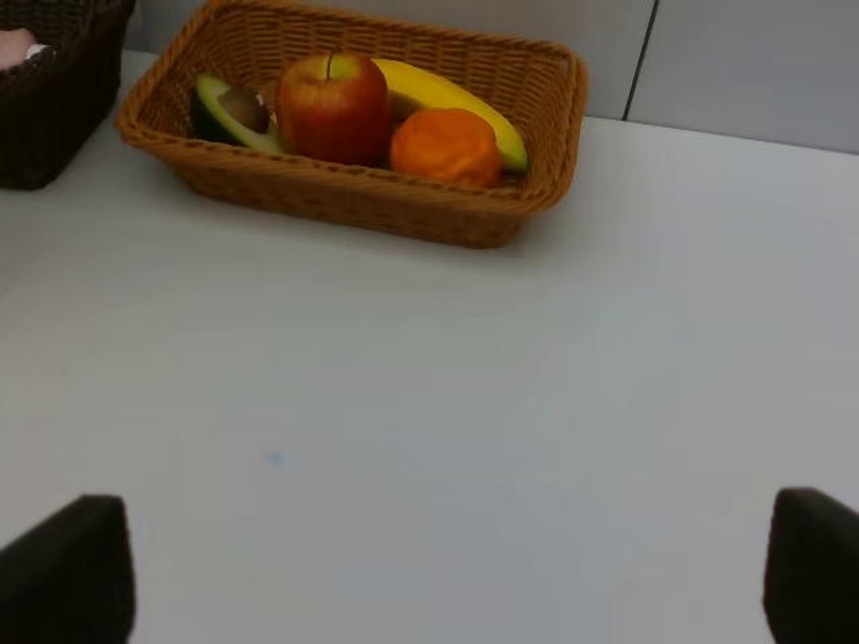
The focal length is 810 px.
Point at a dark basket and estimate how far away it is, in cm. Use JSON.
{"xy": [54, 108], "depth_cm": 53.8}
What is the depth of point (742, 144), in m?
0.67
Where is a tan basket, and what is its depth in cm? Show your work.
Pixel: (350, 216)
Edges: (138, 83), (576, 156)
Span in pixels = √((576 − 138)² + (156 − 83)²) = 444 px
Physical span ≈ 29.4 cm
Depth = focal length × physical span / span in pixels = 810 × 29.4 / 444 = 53.6 cm
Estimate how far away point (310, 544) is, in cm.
40.5
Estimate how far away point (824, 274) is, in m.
0.56
